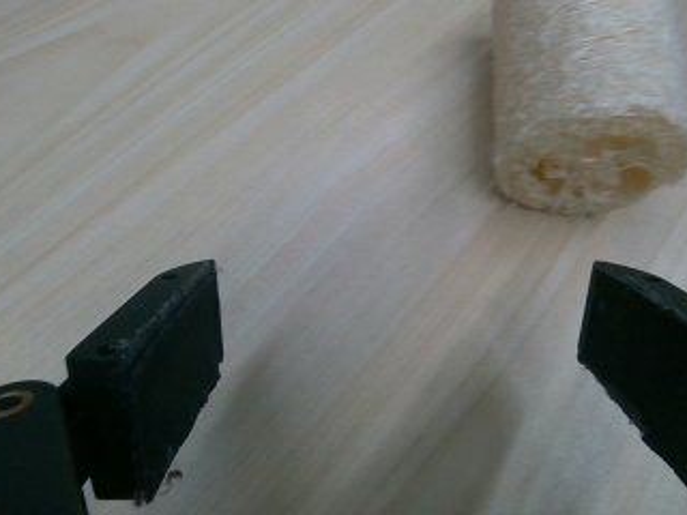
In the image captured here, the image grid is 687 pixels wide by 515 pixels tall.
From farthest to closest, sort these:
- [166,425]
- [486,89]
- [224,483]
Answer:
1. [486,89]
2. [224,483]
3. [166,425]

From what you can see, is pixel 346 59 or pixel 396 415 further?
pixel 346 59

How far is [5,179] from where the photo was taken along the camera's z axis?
5.51 inches

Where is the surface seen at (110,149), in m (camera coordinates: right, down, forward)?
(-0.072, -0.034, 0.146)

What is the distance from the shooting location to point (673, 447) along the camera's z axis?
7.0cm

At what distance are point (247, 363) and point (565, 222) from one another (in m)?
0.10

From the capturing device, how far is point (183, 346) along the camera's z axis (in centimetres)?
7.8

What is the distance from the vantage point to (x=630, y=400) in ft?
0.26

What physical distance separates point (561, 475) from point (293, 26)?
16.8 cm

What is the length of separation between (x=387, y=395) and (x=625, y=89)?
0.296ft

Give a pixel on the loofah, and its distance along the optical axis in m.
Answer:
[585, 101], 0.103 m

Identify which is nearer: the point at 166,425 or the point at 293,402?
the point at 166,425

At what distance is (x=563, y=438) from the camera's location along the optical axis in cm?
11.2

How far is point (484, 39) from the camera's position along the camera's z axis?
0.17 m

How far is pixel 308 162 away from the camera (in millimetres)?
147

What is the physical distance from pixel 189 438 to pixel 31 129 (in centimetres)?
11.0

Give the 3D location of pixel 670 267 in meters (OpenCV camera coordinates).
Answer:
(0.098, 0.003, 0.134)

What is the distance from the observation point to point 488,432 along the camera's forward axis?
113mm
